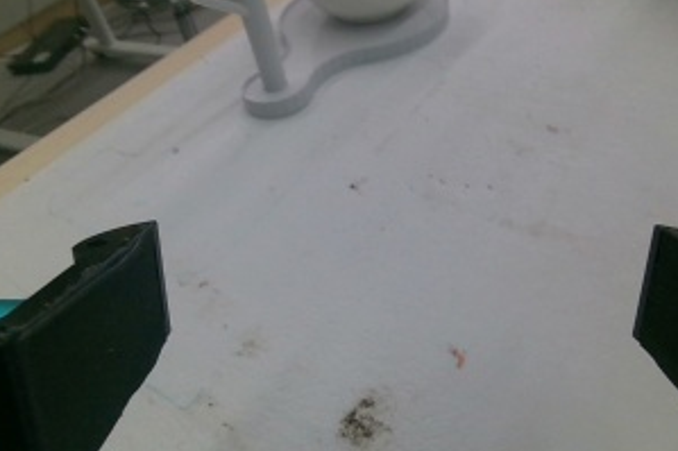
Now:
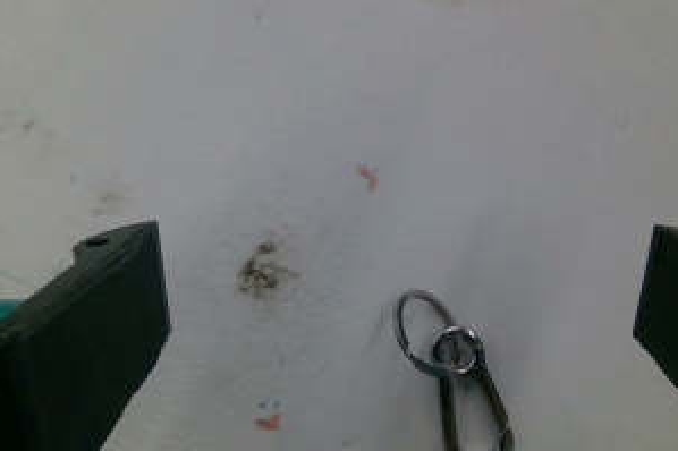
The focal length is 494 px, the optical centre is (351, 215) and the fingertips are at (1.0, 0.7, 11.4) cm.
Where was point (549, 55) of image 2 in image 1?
[611, 278]
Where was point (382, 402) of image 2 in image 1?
out of view
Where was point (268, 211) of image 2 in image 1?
[372, 373]
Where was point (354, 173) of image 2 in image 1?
[446, 352]
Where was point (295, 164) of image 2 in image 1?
[399, 338]
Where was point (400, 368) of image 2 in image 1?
out of view
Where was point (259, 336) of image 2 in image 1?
out of view
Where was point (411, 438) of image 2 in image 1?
out of view
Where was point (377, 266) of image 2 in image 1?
[460, 432]
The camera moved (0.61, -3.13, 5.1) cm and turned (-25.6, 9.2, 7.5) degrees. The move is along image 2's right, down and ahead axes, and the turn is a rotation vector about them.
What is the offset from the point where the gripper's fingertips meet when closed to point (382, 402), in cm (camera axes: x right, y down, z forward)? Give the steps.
Match in image 1: out of view, so can't triangulate
Depth by eye ≈ 17.3 cm
Right of the camera = (x - centre x) × depth / focal length = (382 - 351) × 17.3 / 494 = 1.1 cm
Down from the camera = (y - centre y) × depth / focal length = (402 - 215) × 17.3 / 494 = 6.5 cm
Offset = (right, down, depth) - fingertips = (1.1, 6.5, 17.3) - (1.0, 0.7, 11.4) = (0.1, 5.8, 5.9) cm
Between the fingers? no
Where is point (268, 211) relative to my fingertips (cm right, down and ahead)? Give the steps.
Match in image 1: (372, 373)
Lens distortion: small
With the camera's turn undone = (372, 373) rotated by (25.6, -9.2, -7.5) degrees = (297, 148)
Shift in y = 148 - 211 = -63 px
Pixels from centre = 148 - 215 = -67 px
Depth = (focal length × move down - pixels from centre × move ahead) / shift = (494 × (-3.13) - (-67) × 5.1) / (-63) = (-1546.22 - (-341.7)) / (-63) = -1204.52 / (-63) = 19.1 cm
Right of the camera = (x - centre x) × depth / focal length = (268 - 351) × 19.1 / 494 = -3.2 cm
Down from the camera = (y - centre y) × depth / focal length = (211 - 215) × 19.1 / 494 = -0.2 cm
Offset = (right, down, depth) - fingertips = (-3.2, -0.2, 19.1) - (1.0, 0.7, 11.4) = (-4.2, -0.9, 7.7) cm
Between the fingers? no
